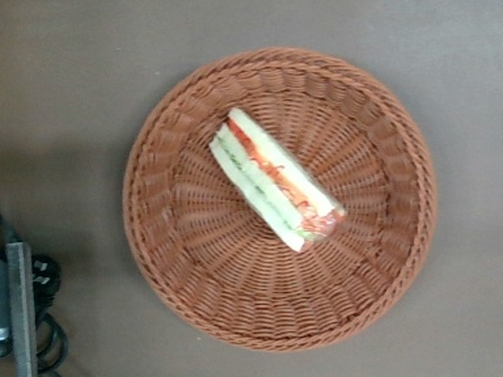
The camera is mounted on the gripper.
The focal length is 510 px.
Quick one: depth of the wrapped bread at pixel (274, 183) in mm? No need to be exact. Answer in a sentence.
The camera depth at the wrapped bread at pixel (274, 183) is 426 mm.
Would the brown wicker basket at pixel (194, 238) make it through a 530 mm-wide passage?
yes
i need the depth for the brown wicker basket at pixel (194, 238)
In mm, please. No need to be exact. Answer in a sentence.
The brown wicker basket at pixel (194, 238) sits 531 mm from the camera.
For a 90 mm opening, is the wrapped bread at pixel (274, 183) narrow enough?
yes
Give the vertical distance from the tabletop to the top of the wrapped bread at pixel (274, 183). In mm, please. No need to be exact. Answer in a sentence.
The top of the wrapped bread at pixel (274, 183) is 131 mm above the tabletop.
